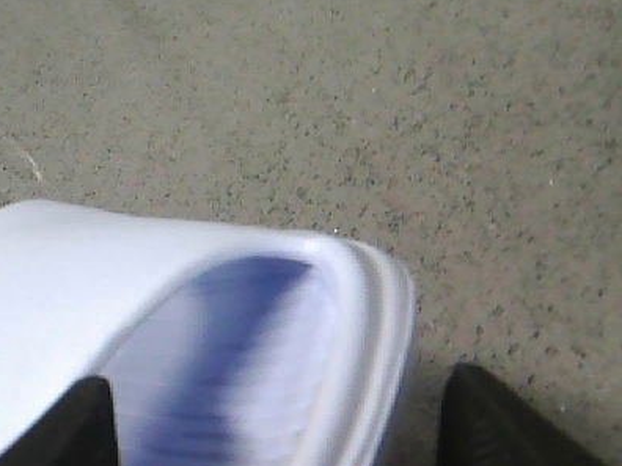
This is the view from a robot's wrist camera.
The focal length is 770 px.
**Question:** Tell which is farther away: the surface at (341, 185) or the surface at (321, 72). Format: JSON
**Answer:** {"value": "surface at (321, 72)"}

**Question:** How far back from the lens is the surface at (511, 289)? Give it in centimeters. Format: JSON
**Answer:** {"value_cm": 31.1}

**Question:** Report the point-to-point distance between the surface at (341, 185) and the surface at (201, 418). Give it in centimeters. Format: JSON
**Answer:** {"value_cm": 23.1}

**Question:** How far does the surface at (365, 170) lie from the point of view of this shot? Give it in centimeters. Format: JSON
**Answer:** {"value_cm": 39.0}

